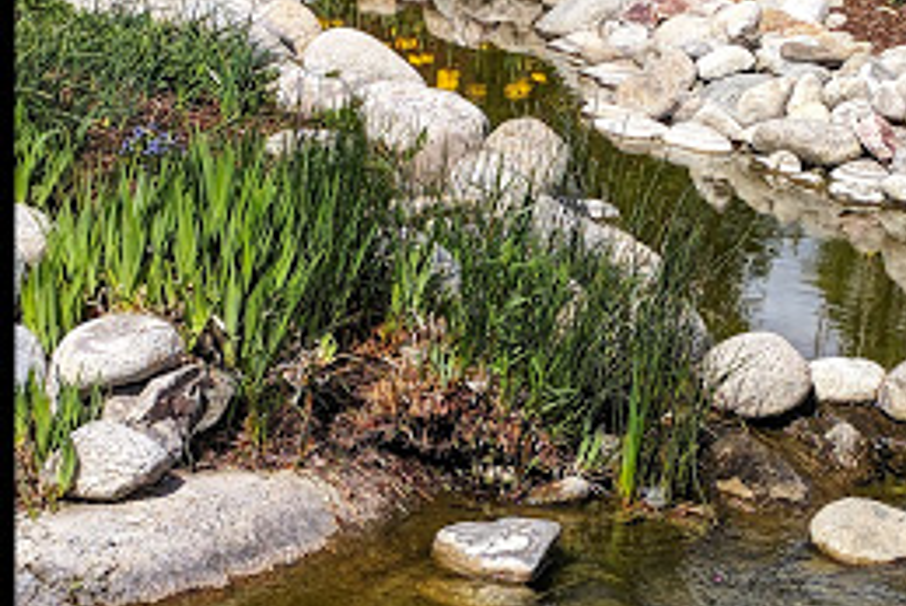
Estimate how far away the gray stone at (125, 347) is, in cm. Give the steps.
Endpoints: (50, 372), (183, 339)
Physical size ≈ 37.5 cm
Apparent size = √((183 - 50)² + (372 - 339)²) = 137 px
Focal length ≈ 1780 px
Distance = focal length · physical size / apparent size = 1780 · 37.5 / 137 = 487.2 cm
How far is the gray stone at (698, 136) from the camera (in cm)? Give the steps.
Endpoints: (664, 132), (732, 145)
Physical size ≈ 39.8 cm
Apparent size = √((732 - 664)² + (145 - 132)²) = 69 px
Distance = focal length · physical size / apparent size = 1780 · 39.8 / 69 = 1026.7 cm
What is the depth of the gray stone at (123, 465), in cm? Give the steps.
Endpoints: (75, 460), (174, 460)
Physical size ≈ 26.2 cm
Apparent size = 174 - 75 = 99 px
Distance = focal length · physical size / apparent size = 1780 · 26.2 / 99 = 471.1 cm
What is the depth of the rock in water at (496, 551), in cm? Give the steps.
Endpoints: (432, 543), (558, 542)
Physical size ≈ 35.2 cm
Apparent size = √((558 - 432)² + (543 - 542)²) = 126 px
Distance = focal length · physical size / apparent size = 1780 · 35.2 / 126 = 497.3 cm
